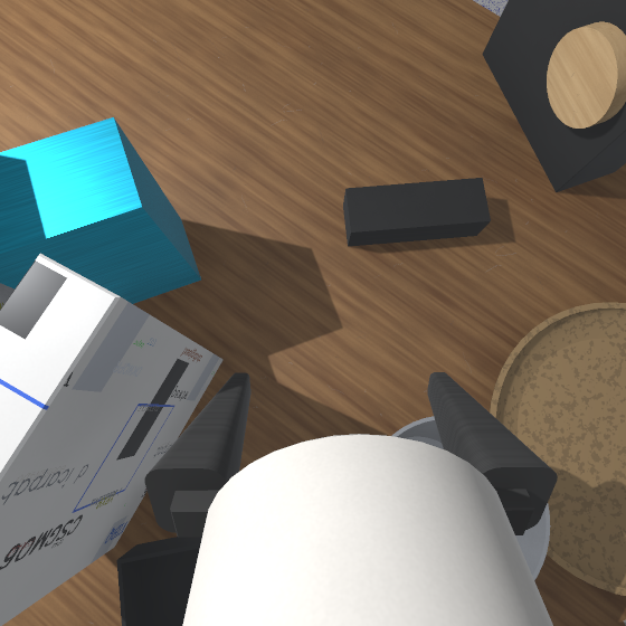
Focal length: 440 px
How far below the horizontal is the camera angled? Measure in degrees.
77
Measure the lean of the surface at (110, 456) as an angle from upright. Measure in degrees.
0
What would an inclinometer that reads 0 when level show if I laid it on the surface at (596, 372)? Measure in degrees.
0
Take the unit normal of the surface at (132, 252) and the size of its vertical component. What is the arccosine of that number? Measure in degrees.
90
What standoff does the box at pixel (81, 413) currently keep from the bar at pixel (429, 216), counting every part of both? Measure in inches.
4.0
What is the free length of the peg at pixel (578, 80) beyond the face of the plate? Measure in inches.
0.4
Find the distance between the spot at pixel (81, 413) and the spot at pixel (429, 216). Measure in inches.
7.9
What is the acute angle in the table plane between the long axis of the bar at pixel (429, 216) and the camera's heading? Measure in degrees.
82
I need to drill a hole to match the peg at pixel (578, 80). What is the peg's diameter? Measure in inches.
1.8
